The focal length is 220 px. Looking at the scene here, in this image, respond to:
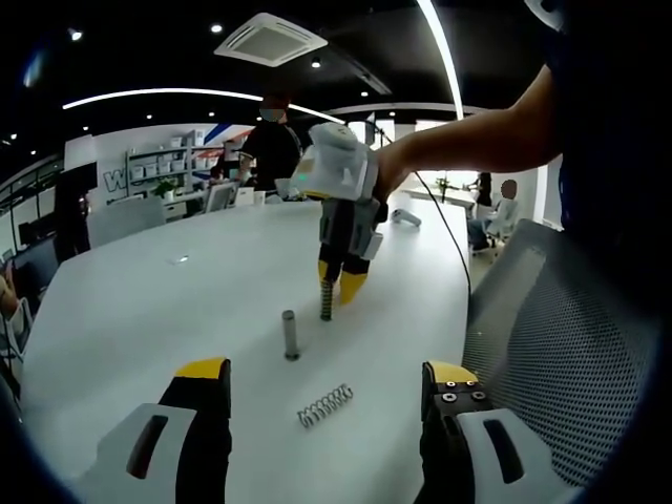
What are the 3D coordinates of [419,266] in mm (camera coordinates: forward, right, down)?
(465, 191, 14)

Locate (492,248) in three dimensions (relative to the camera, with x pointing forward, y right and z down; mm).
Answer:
(3249, 2884, -210)

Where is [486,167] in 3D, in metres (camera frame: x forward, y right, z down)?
(0.227, 0.207, -0.124)

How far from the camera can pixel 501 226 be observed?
285.6 centimetres

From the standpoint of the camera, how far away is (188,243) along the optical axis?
60.0 centimetres

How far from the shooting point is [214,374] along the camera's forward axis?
0.264 ft

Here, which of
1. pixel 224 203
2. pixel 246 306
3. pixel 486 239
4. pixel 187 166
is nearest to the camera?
pixel 246 306

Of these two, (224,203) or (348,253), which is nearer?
(348,253)

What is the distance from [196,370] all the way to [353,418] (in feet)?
0.455

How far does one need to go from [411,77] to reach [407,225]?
14.336 ft

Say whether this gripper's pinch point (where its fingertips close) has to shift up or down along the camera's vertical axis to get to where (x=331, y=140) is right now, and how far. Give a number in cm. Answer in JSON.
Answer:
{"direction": "up", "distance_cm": 16.4}

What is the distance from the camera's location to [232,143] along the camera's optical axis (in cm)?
355.6

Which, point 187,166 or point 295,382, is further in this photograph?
point 187,166

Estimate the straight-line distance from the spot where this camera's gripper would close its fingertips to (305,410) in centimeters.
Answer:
9.1

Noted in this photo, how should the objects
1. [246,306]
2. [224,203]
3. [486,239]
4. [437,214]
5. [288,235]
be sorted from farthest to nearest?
[486,239] → [224,203] → [437,214] → [288,235] → [246,306]

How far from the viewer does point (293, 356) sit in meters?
0.217

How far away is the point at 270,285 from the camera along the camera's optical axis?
0.373 metres

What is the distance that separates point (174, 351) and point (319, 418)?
0.617 feet

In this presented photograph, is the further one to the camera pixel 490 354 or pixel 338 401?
pixel 490 354

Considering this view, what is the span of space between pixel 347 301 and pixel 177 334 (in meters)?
0.233

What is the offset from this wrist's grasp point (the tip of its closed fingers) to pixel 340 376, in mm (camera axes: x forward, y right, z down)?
(85, 4, 58)

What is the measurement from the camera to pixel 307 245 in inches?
22.78

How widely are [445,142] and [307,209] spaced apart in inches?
37.31

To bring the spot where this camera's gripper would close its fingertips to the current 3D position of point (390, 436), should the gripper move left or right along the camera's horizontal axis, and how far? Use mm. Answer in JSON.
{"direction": "right", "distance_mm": 43}

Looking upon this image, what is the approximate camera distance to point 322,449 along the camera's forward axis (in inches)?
4.93

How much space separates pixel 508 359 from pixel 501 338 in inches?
1.58

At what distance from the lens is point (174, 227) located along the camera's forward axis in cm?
81.4
